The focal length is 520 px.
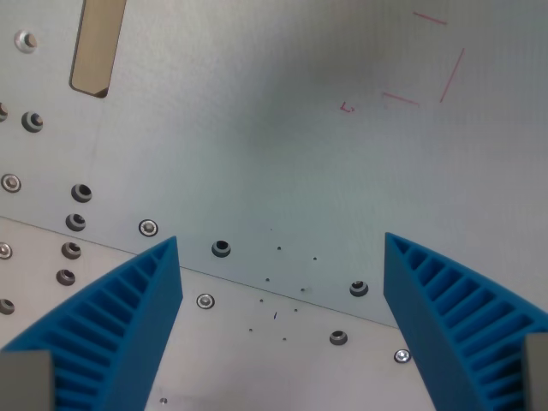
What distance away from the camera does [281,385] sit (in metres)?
0.436

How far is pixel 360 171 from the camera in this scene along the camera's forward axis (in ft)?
1.180

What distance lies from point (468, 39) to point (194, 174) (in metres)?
0.197

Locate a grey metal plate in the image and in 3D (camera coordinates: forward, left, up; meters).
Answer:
(282, 128), at (0.347, -0.004, 0.055)

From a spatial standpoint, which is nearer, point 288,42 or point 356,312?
point 288,42

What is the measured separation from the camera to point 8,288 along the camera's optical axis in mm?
396

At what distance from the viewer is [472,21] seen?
319mm

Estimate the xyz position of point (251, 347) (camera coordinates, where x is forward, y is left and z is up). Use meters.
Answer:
(0.421, 0.021, -0.111)

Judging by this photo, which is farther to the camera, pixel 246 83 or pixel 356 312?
pixel 356 312

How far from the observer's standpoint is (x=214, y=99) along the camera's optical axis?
1.110ft

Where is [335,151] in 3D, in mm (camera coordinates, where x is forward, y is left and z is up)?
(353, -40, 41)

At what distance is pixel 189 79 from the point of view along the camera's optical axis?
1.092ft

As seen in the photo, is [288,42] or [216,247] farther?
[216,247]

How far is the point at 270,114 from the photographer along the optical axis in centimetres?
34.2

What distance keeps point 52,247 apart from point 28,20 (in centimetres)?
15.8

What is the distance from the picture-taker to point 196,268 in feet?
1.284

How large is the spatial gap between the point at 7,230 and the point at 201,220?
0.457 ft

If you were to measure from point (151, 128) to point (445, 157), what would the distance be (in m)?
0.200
